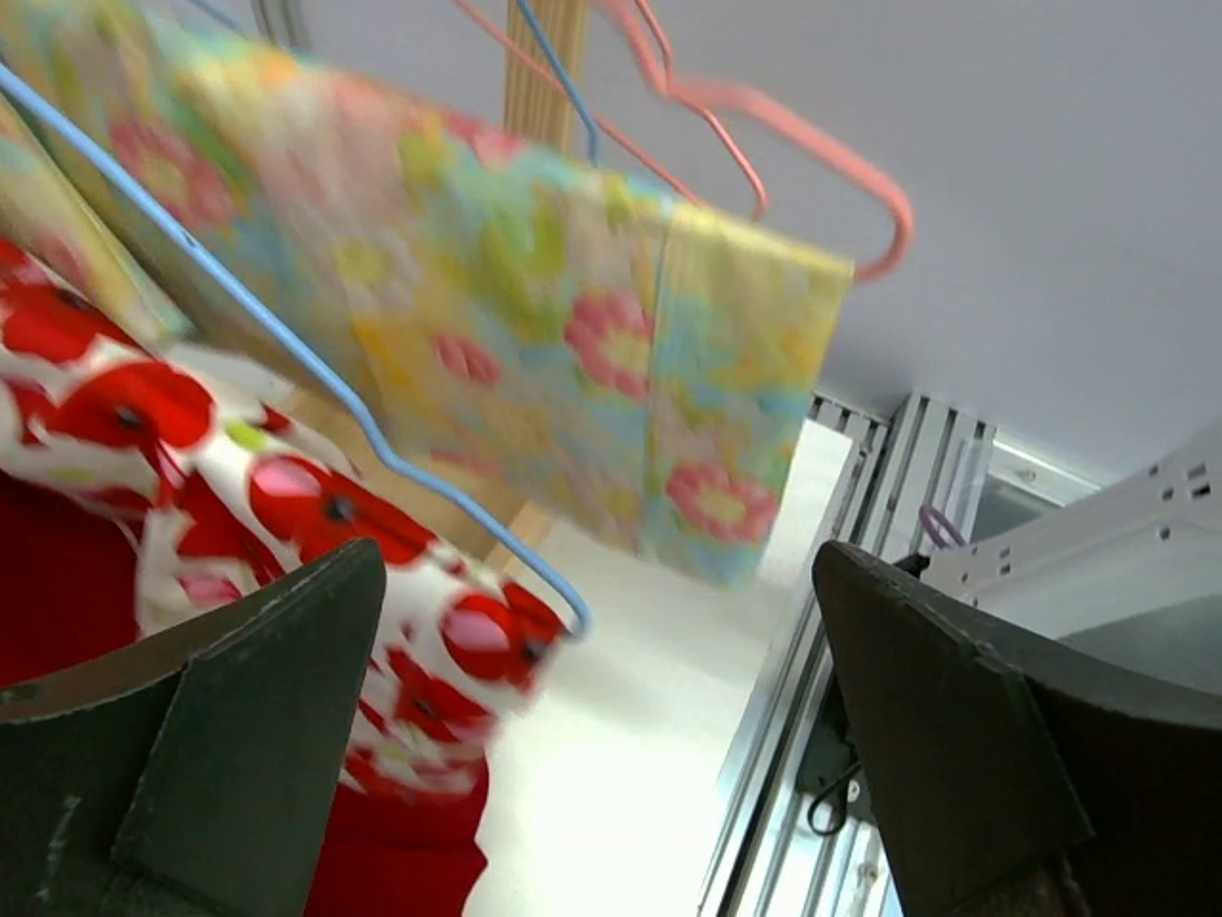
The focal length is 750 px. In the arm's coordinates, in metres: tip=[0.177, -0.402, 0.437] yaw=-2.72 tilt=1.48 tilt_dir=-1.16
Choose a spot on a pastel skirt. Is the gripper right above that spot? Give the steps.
Pastel skirt: at (554, 325)
Going straight down, the gripper lands at: (536, 855)
Gap right in the image ≈ -0.014 m (as if seen from straight overhead; perspective puts the point's pixel right of the landing spot)
Gap up in the image ≈ 0.119 m
Image right, in the arm's axes = (cos(yaw), sin(yaw)) = (cos(-2.72), sin(-2.72)) = (-0.912, -0.409)
Image up, in the arm's axes = (-sin(yaw), cos(yaw)) = (0.409, -0.912)
Move = gap right * image right + gap up * image up = -0.014 * (-0.912, -0.409) + 0.119 * (0.409, -0.912) = (0.061, -0.103) m
New position = tip + move = (0.177, -0.402) + (0.061, -0.103) = (0.238, -0.505) m
Distance to move = sqrt(0.061^2 + (-0.103)^2) = 0.120 m
Lined up (within 0.02 m)? 0.120 >= 0.02, so no
